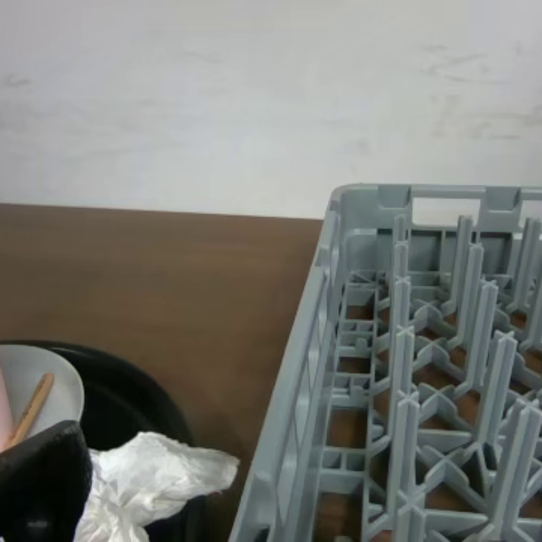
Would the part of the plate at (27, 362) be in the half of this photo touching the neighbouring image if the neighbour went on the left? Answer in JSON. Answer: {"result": "yes"}
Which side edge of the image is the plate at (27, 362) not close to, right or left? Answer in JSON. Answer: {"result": "right"}
